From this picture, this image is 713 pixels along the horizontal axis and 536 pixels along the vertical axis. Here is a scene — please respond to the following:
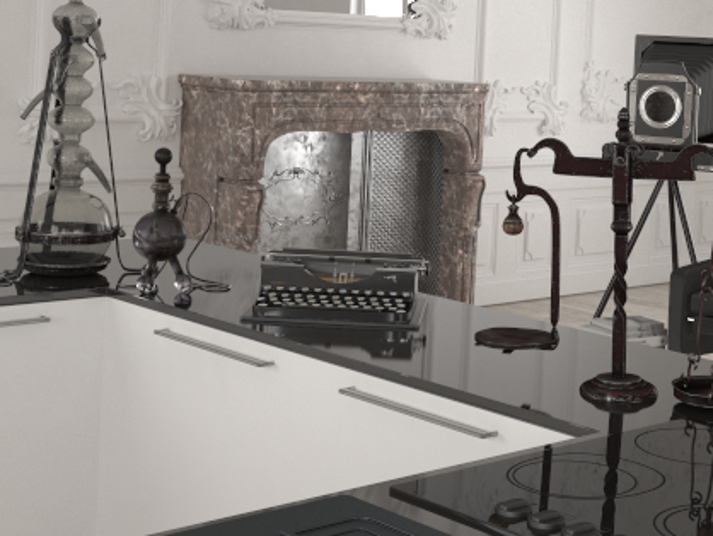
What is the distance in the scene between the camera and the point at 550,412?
2.44 meters

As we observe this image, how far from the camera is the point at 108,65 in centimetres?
667

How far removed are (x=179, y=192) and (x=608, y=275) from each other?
10.0 feet

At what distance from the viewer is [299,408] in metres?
2.91

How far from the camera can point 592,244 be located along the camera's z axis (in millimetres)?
8829

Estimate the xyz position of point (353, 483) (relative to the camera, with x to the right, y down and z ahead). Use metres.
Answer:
(0.00, 0.38, 2.80)

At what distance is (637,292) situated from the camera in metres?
8.95

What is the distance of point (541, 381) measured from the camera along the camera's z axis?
2647 mm

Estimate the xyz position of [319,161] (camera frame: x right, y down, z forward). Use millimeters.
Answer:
(-184, -535, 7620)

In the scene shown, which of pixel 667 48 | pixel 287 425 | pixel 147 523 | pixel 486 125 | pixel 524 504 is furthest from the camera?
pixel 486 125

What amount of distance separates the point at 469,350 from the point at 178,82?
14.0 feet

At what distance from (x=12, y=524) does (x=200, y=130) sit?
3629mm

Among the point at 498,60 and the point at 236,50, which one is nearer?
the point at 236,50

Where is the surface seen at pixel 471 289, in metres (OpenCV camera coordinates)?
(0.58, 0.11, 7.66)

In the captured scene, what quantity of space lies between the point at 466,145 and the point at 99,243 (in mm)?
4117

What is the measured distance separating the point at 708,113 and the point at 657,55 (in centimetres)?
38

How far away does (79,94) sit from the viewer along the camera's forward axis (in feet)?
11.5

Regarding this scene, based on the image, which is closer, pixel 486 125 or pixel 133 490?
pixel 133 490

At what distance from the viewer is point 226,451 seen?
3.11m

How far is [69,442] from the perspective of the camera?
11.3ft

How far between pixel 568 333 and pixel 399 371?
52 cm

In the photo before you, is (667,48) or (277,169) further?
(277,169)

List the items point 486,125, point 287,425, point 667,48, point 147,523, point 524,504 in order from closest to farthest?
point 524,504 → point 287,425 → point 147,523 → point 667,48 → point 486,125
